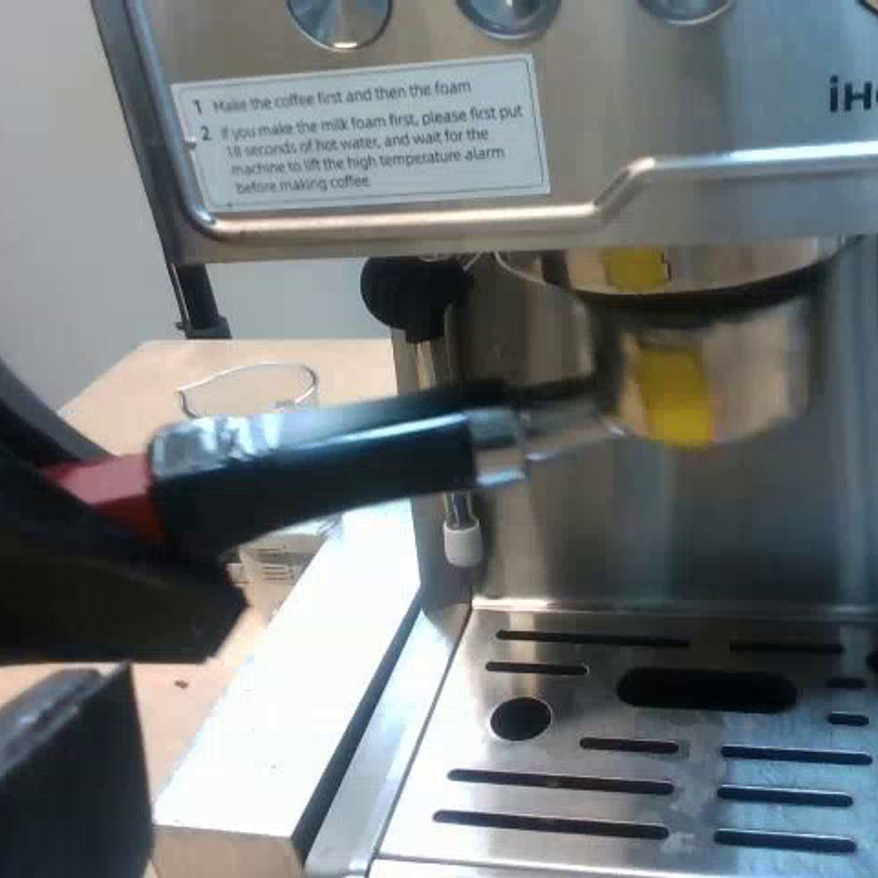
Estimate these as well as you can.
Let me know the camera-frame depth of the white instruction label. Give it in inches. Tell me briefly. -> Around 8.1 inches.
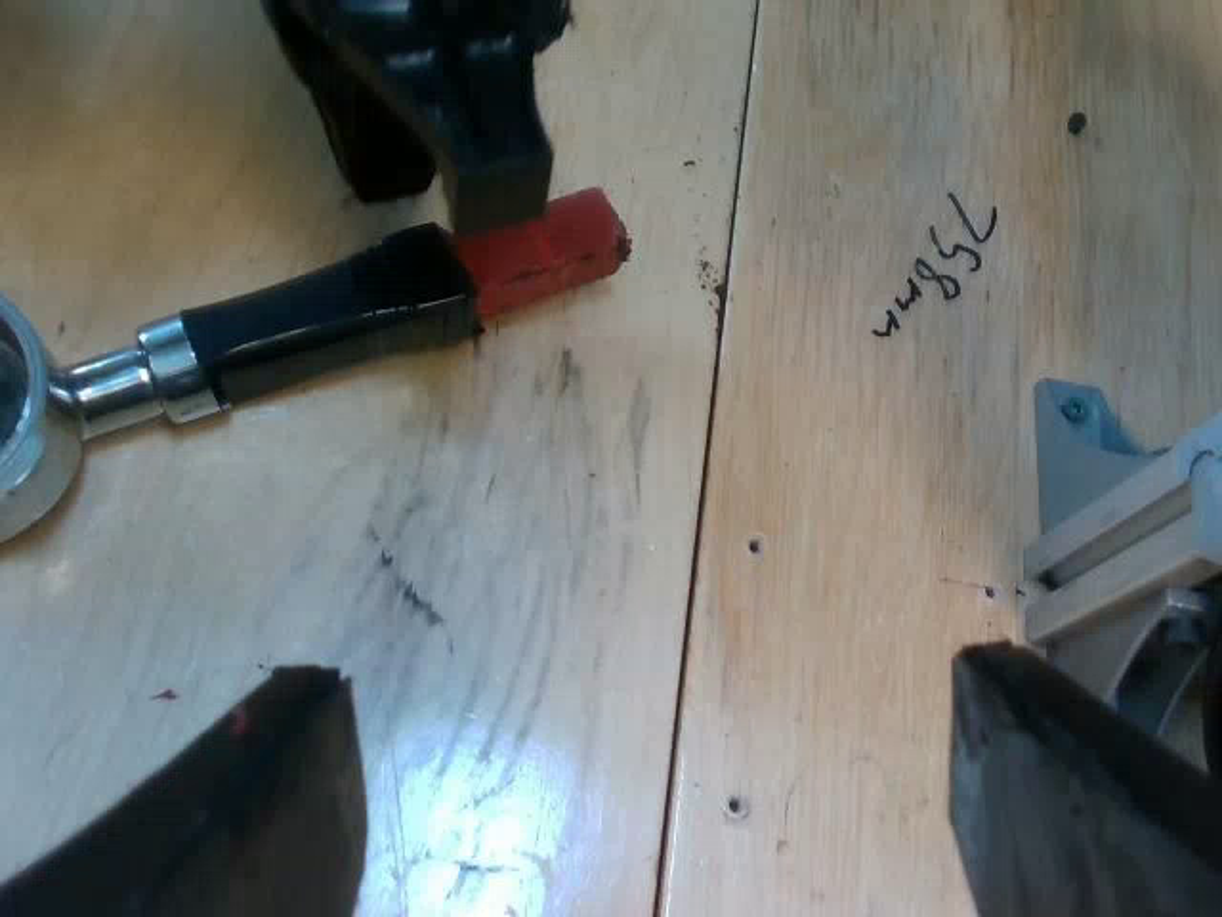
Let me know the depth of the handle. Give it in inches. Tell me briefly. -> Around 11.9 inches.
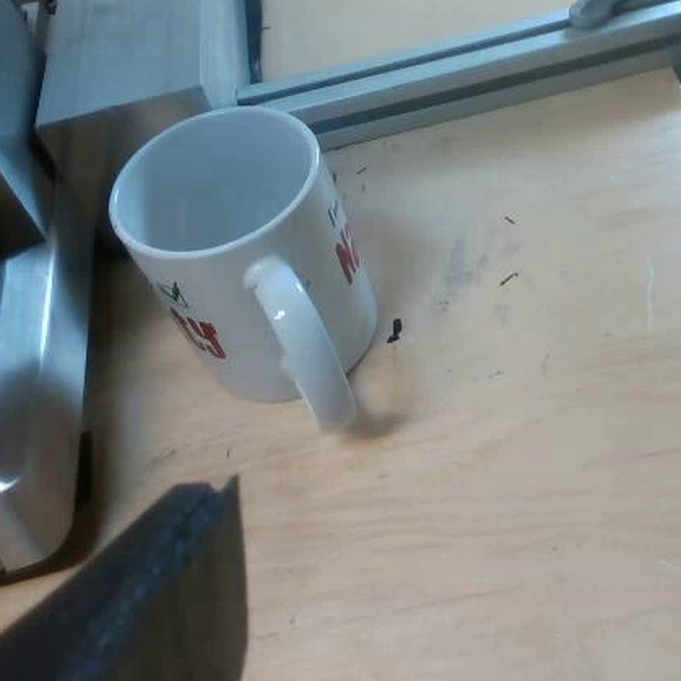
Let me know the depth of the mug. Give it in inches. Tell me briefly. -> Around 16.8 inches.
